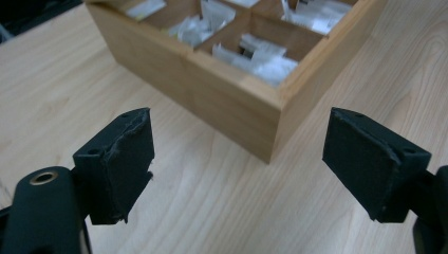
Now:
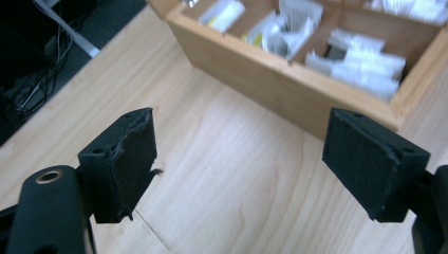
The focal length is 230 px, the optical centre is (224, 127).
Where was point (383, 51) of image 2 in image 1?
[284, 56]
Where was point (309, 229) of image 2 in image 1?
[206, 227]
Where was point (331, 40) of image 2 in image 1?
[242, 43]
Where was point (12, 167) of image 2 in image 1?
out of view
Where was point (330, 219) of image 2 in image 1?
[228, 216]
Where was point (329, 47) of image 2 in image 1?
[242, 49]
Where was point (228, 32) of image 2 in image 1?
[146, 21]
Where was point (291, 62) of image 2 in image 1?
[196, 49]
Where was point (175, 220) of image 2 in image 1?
hidden
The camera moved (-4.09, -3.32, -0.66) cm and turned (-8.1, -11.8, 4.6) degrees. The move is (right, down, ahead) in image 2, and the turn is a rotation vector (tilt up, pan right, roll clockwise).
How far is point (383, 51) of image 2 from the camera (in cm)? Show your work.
Same point in image 1: (284, 56)
Lens distortion: small
With the camera's turn undone = (284, 56) rotated by (8.1, 11.8, -4.6) degrees = (335, 3)
Shift in x = 335 - 383 = -48 px
Pixels from centre = 335 - 224 = 111 px
Depth = (focal length * move right - pixels from centre * move ahead) / shift = (230 * (-4.09) - 111 * (-0.66)) / (-48) = (-940.7 - (-73.26)) / (-48) = -867.44 / (-48) = 18.1 cm
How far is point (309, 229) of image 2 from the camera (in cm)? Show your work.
Same point in image 1: (206, 227)
Lens distortion: small
With the camera's turn undone = (206, 227) rotated by (8.1, 11.8, -4.6) degrees = (260, 190)
Shift in x = 260 - 309 = -49 px
Pixels from centre = 260 - 224 = 36 px
Depth = (focal length * move right - pixels from centre * move ahead) / shift = (230 * (-4.09) - 36 * (-0.66)) / (-49) = (-940.7 - (-23.76)) / (-49) = -916.94 / (-49) = 18.7 cm
